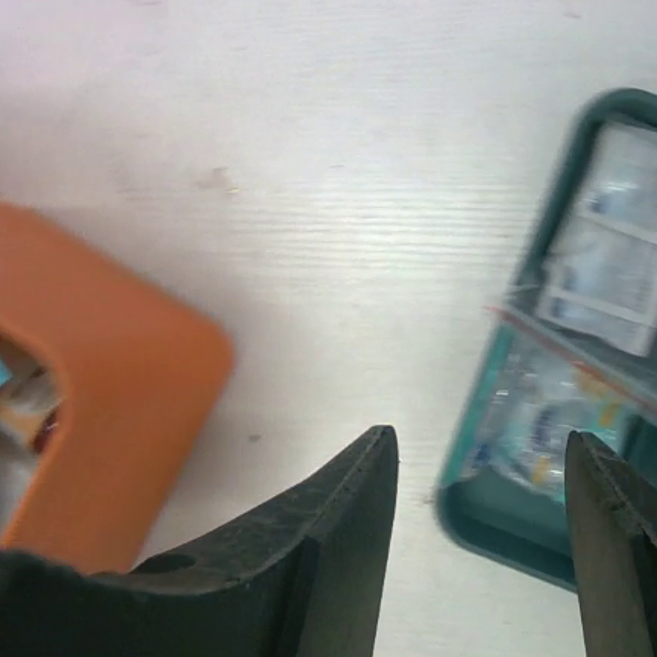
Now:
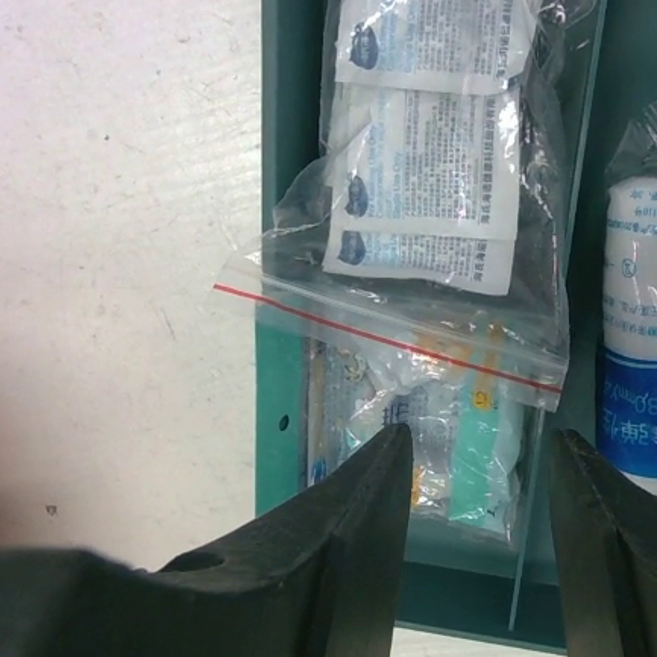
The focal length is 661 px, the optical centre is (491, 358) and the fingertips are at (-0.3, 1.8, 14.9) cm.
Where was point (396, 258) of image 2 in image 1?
[582, 320]
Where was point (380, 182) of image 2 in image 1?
[586, 276]
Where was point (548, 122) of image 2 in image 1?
out of view
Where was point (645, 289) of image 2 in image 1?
out of view
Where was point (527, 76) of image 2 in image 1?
out of view
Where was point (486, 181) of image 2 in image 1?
[646, 291]
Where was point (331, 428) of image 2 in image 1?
[497, 419]
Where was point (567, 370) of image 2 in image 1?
out of view
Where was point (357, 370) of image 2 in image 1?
[527, 384]
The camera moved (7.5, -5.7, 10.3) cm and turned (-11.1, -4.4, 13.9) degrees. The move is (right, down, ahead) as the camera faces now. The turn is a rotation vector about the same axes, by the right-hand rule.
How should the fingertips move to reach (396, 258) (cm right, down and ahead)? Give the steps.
Same point in image 1: (582, 320)
Lens distortion: small
With the camera's turn undone = (582, 320) rotated by (11.1, 4.4, -13.9) degrees = (610, 160)
Shift in x = 610 - 396 = 214 px
Pixels from centre = 610 - 491 = 119 px
Depth = (focal length · move right - pixels from centre · move ahead) / shift = (661 · 7.5 - 119 · 10.3) / 214 = (4957.5 - 1225.7) / 214 = 3731.8 / 214 = 17.4 cm
Right of the camera = (x - centre x) · depth / focal length = (396 - 491) · 17.4 / 661 = -2.5 cm
Down from the camera = (y - centre y) · depth / focal length = (258 - 358) · 17.4 / 661 = -2.6 cm
Offset = (right, down, depth) - fingertips = (-2.5, -2.6, 17.4) - (-0.3, 1.8, 14.9) = (-2.2, -4.4, 2.5) cm
Would closing now pinch that exact spot? no
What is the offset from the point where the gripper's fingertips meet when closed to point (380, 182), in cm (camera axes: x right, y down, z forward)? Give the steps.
Same point in image 1: (586, 276)
Lens distortion: small
With the camera's turn undone = (586, 276) rotated by (11.1, 4.4, -13.9) degrees = (604, 112)
Shift in x = 604 - 380 = 224 px
Pixels from centre = 604 - 491 = 113 px
Depth = (focal length · move right - pixels from centre · move ahead) / shift = (661 · 7.5 - 113 · 10.3) / 224 = (4957.5 - 1163.9) / 224 = 3793.6 / 224 = 16.9 cm
Right of the camera = (x - centre x) · depth / focal length = (380 - 491) · 16.9 / 661 = -2.8 cm
Down from the camera = (y - centre y) · depth / focal length = (182 - 358) · 16.9 / 661 = -4.5 cm
Offset = (right, down, depth) - fingertips = (-2.8, -4.5, 16.9) - (-0.3, 1.8, 14.9) = (-2.5, -6.3, 2.0) cm
Would closing now pinch that exact spot? no
